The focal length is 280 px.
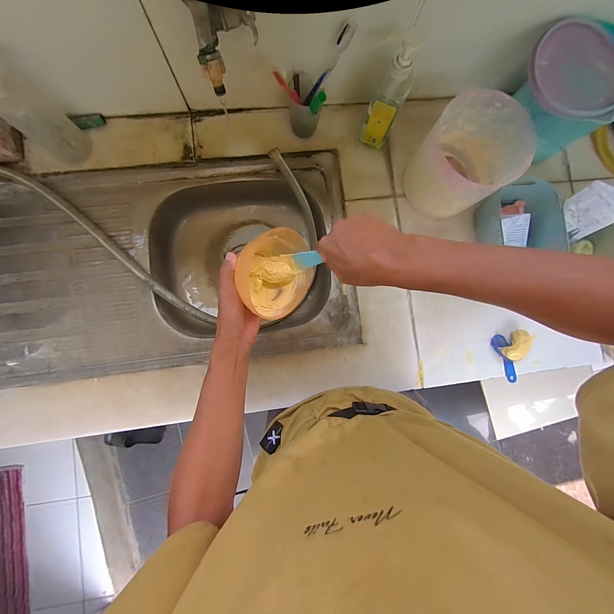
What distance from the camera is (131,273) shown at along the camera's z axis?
1.739 feet

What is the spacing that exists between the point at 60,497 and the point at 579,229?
1845 mm

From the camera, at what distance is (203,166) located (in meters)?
0.560

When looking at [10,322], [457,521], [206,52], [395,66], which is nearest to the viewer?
[457,521]

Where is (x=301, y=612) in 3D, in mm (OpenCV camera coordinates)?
(-4, 185, 170)

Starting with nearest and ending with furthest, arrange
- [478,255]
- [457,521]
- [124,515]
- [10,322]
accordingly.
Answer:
[457,521] → [478,255] → [10,322] → [124,515]

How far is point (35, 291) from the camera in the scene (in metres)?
0.524

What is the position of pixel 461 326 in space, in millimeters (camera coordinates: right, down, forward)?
(314, 40, 572)

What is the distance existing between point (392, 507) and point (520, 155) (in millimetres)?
562

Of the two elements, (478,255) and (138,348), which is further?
(138,348)

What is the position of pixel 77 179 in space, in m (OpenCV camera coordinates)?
(-0.441, -0.244, 0.540)

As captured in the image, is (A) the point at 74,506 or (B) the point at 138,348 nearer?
(B) the point at 138,348

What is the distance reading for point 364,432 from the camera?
0.364 meters

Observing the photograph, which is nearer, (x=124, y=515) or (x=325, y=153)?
(x=325, y=153)

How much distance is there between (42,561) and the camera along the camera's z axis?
1080 millimetres

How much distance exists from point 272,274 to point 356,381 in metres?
0.274

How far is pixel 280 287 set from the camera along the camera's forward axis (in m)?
0.443

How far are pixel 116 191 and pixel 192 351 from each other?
345 mm

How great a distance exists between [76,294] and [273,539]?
0.552 meters

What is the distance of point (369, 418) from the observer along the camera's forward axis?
15.60 inches

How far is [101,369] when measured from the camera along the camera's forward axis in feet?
1.729

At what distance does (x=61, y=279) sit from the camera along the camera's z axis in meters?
0.532

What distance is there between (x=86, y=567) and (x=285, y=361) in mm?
1334
